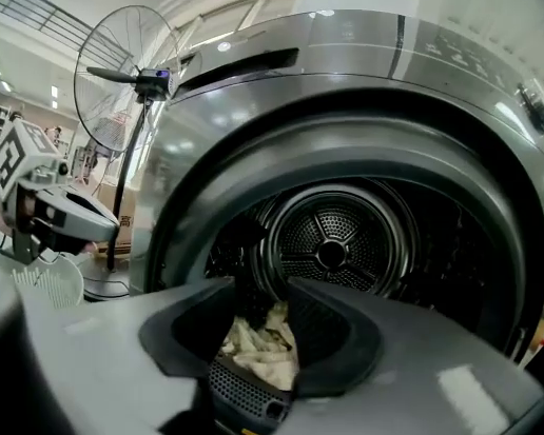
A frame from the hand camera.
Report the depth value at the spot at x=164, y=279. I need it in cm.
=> 16
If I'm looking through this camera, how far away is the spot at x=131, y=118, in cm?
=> 183
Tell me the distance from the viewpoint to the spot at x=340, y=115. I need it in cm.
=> 10
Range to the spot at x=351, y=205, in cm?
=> 55
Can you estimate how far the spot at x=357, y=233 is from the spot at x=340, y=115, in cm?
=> 53
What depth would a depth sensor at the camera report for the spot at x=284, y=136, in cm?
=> 11
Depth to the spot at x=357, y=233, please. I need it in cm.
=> 55
